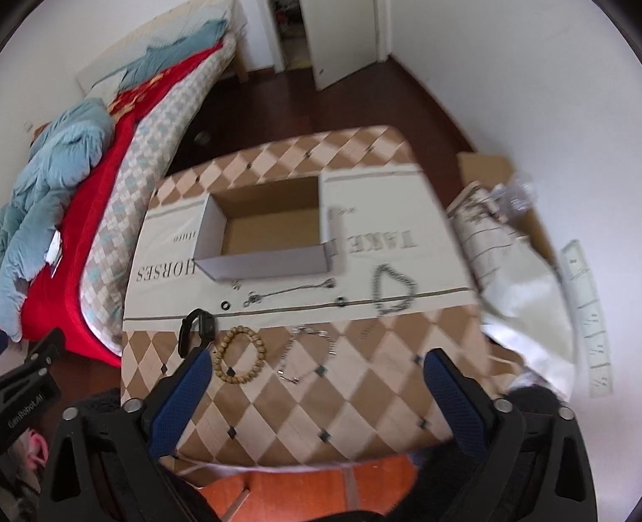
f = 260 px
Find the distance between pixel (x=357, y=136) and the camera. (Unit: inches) 20 inches from the camera.
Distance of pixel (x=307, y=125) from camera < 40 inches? No
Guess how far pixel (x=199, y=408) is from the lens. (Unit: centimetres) That's 29 centimetres.
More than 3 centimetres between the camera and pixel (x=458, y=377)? Yes
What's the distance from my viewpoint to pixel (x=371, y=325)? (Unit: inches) Maybe 13 inches.
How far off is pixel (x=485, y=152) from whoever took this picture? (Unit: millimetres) Roughly 891 millimetres from the viewpoint.
